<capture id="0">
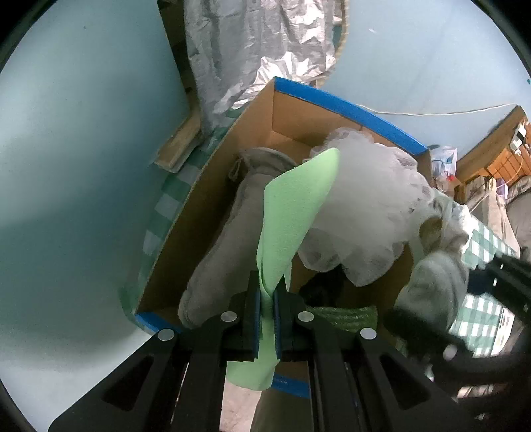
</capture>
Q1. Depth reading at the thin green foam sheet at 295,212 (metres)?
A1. roughly 0.10 metres

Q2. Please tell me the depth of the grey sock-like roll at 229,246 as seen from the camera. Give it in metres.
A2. roughly 0.17 metres

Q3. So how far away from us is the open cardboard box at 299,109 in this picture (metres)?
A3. roughly 0.24 metres

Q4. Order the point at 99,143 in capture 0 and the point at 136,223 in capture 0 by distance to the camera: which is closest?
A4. the point at 99,143 in capture 0

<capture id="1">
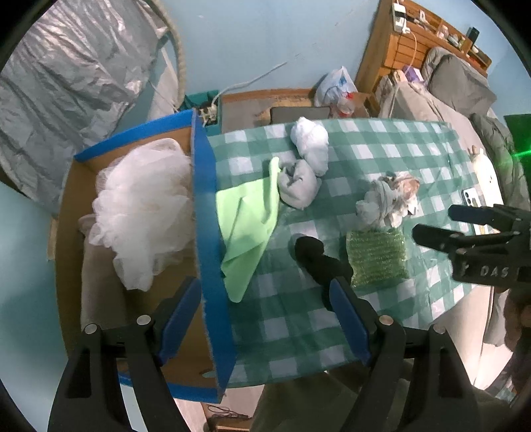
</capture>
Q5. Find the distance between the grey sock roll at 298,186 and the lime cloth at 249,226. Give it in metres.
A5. roughly 0.08 metres

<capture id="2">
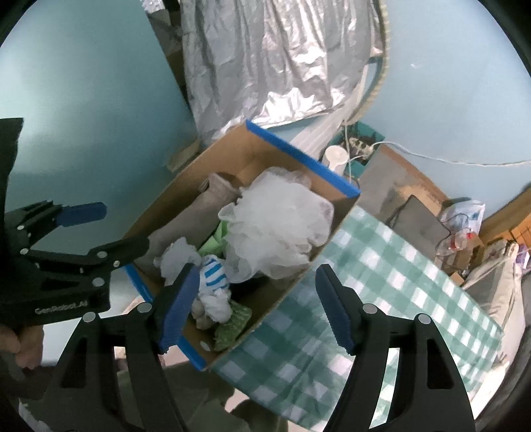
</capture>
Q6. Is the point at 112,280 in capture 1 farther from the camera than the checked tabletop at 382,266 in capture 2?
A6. no

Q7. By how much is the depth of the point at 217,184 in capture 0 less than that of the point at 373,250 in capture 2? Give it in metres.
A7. 0.11 metres

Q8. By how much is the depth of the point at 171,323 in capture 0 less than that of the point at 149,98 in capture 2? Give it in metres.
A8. 0.12 metres

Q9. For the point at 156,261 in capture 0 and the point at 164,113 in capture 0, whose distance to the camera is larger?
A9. the point at 164,113 in capture 0

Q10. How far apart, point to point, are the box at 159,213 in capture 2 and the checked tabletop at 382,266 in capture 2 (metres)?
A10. roughly 0.39 metres

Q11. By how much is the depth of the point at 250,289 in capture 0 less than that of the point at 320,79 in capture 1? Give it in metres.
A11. 0.97 metres

